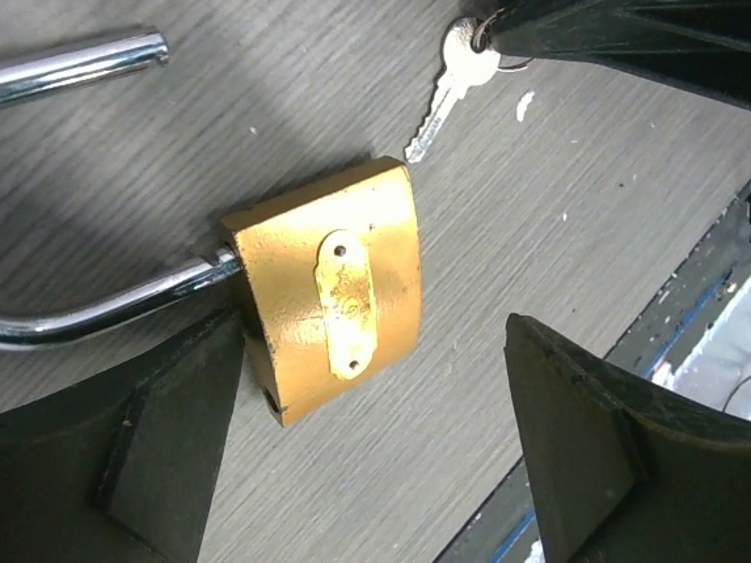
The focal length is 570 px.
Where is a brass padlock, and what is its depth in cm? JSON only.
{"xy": [325, 242], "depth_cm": 13.8}
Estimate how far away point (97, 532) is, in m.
0.07
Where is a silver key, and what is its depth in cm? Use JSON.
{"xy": [468, 66], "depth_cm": 16.5}
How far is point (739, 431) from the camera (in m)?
0.07
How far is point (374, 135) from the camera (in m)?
0.15
